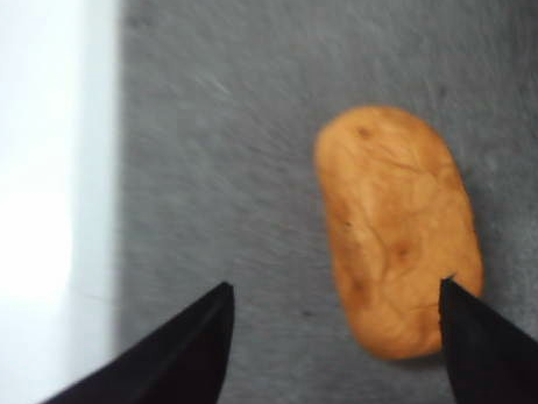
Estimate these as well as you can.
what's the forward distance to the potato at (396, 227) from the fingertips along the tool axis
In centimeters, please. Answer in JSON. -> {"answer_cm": 4.8}
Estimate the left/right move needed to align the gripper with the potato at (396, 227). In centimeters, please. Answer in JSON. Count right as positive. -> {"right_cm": 1.9}
